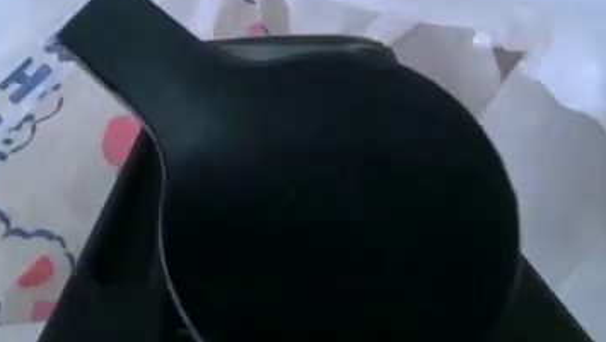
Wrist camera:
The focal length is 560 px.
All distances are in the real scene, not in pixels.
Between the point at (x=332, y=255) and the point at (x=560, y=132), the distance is 18.0 centimeters.
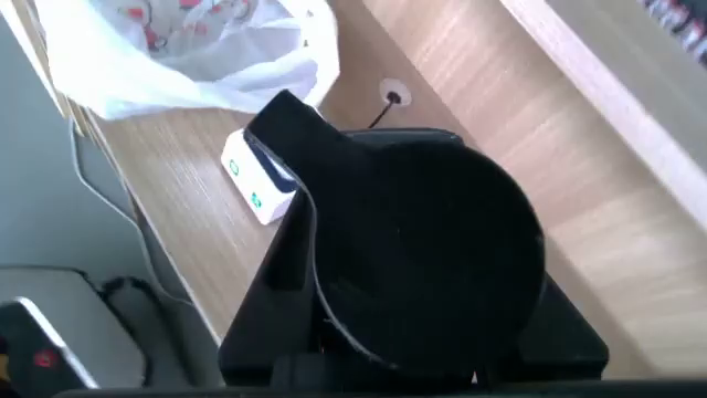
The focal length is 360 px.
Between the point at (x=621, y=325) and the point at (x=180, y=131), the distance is 67.2 centimeters.
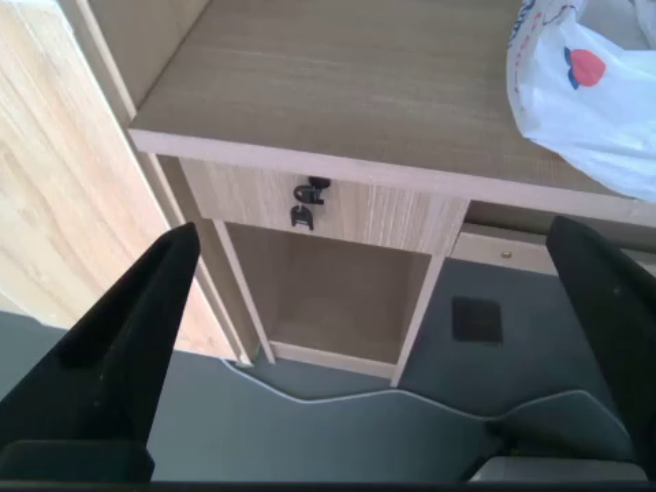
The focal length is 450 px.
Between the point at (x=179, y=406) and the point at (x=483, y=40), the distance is 90.2 centimeters.
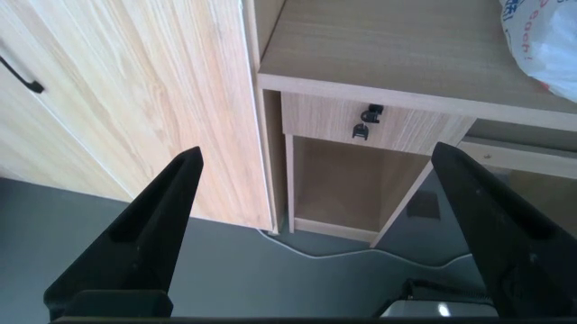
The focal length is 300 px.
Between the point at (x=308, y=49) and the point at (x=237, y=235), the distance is 76.0 centimeters.
